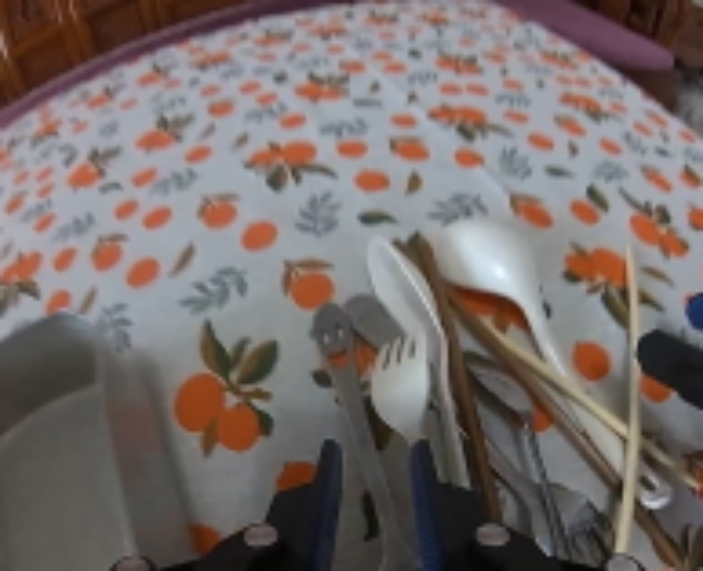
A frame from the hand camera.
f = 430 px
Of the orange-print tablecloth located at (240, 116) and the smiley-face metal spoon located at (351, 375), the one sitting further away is the orange-print tablecloth.
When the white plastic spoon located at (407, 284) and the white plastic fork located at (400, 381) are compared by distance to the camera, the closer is the white plastic fork.
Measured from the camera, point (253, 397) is 17.5 centimeters away.
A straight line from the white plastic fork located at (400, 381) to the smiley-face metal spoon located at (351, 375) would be 2.8 centimeters long.
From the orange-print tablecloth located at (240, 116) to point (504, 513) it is 32.5 centimeters.
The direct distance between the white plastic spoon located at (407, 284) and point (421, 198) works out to 8.2 centimeters.
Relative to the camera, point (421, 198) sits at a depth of 24.7 centimeters.
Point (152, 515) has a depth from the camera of 11.3 centimeters.
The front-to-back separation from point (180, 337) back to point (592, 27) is 60.6 centimeters.
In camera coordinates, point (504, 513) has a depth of 13.9 centimeters.
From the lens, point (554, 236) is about 22.6 centimeters away.
